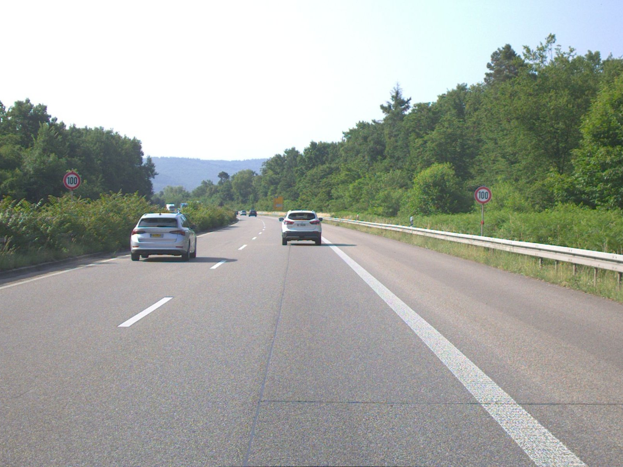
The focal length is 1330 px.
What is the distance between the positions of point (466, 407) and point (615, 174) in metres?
44.8

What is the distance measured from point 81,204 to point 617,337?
29.4m

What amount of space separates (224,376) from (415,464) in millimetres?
4483

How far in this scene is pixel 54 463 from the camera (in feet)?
26.6

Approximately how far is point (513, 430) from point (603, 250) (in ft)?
66.8

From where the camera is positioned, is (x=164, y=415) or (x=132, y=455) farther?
(x=164, y=415)

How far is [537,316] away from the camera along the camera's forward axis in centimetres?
1963

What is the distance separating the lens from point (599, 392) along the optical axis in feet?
37.8

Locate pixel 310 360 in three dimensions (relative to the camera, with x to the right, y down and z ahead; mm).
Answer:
(-9, 1294, 13707)

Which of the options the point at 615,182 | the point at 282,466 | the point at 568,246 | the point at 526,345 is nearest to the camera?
the point at 282,466

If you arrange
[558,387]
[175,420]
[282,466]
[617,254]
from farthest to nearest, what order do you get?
1. [617,254]
2. [558,387]
3. [175,420]
4. [282,466]

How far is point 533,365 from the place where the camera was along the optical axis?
526 inches

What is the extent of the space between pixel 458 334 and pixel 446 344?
1222mm

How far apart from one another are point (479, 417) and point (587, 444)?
3.99ft

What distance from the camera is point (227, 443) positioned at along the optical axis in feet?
28.8

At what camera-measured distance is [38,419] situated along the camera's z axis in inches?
385

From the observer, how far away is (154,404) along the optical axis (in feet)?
34.6

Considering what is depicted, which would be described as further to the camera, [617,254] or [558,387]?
[617,254]

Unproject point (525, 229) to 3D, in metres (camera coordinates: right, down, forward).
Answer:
(6.63, -0.12, 41.29)

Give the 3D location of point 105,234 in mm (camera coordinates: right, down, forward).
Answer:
(-7088, 52, 45900)

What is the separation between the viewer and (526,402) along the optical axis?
10.8m

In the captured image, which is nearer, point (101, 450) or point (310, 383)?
point (101, 450)

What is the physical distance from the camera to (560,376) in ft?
41.0
